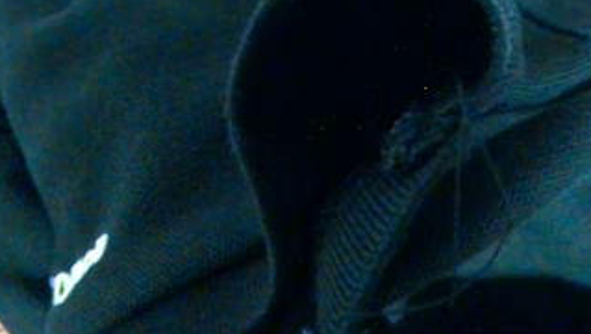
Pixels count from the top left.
Which is nearer to us in this shot, pixel (521, 310) or pixel (191, 219)? -> pixel (191, 219)
does pixel (560, 225) sit closer to the lens than pixel (126, 125) does
Answer yes or no. -> No
camera to pixel (534, 13) distance pls
Give it in mm. Just the number. -> 133
Along the viewing direction, how far away is pixel (89, 56) in mm? Just the number. -> 127
Let me know the depth of pixel (206, 180). Give it in mm. Just the number. -> 117
How far apart, point to point, are pixel (534, 13) and pixel (191, 219) in mm? Just the number. -> 89
